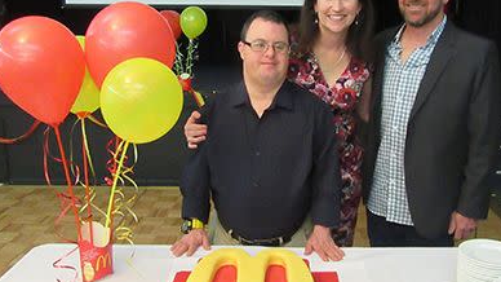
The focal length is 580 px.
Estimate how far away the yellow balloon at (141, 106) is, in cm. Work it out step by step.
Edges: (140, 57), (140, 144)
Physical size ≈ 18.8 cm
Size in pixels = 144 - 57 = 87 px
Depth = focal length · physical size / size in pixels = 580 · 18.8 / 87 = 125.3 cm
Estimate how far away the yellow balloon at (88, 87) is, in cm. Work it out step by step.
Edges: (84, 36), (78, 115)
Physical size ≈ 20.5 cm
Size in pixels = √((84 - 78)² + (115 - 36)²) = 79 px
Depth = focal length · physical size / size in pixels = 580 · 20.5 / 79 = 150.5 cm
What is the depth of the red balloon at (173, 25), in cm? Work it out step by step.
Edges: (162, 10), (178, 39)
Physical size ≈ 19.3 cm
Size in pixels = √((178 - 162)² + (39 - 10)²) = 33 px
Depth = focal length · physical size / size in pixels = 580 · 19.3 / 33 = 339.2 cm
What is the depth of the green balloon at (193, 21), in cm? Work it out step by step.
Edges: (193, 5), (193, 39)
Physical size ≈ 23.3 cm
Size in pixels = 39 - 5 = 34 px
Depth = focal length · physical size / size in pixels = 580 · 23.3 / 34 = 397.5 cm
